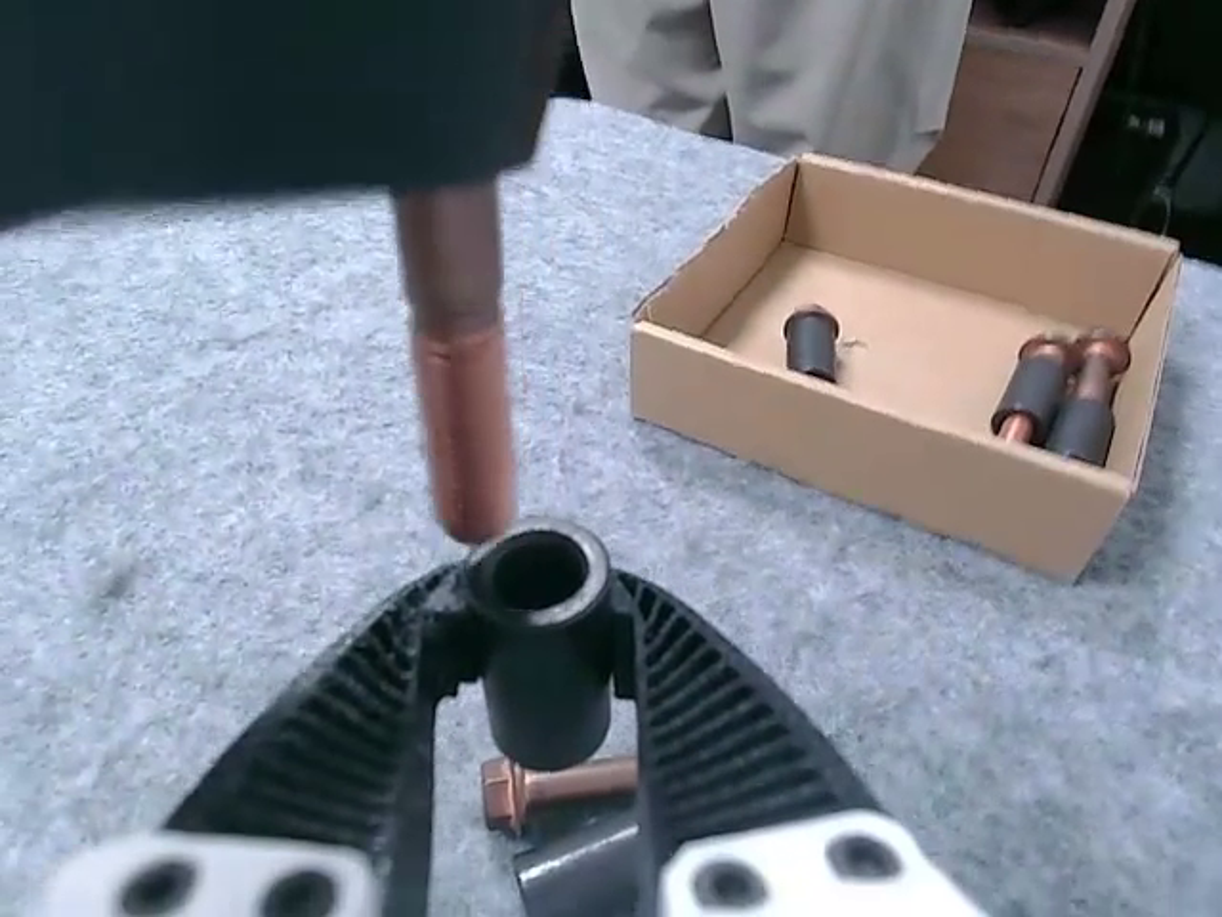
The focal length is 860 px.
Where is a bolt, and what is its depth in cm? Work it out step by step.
Pixel: (516, 788)
Edge pixels: (484, 796), (613, 794)
Apparent span = √((613 - 484)² + (796 - 794)²) = 129 px
Actual span ≈ 3.0 cm
Depth = focal length · actual span / apparent span = 860 · 3.0 / 129 = 20.0 cm
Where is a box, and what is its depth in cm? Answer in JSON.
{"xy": [936, 276], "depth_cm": 36.8}
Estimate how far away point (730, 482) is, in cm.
28.9
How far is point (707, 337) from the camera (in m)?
0.345
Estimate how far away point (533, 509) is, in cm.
28.2
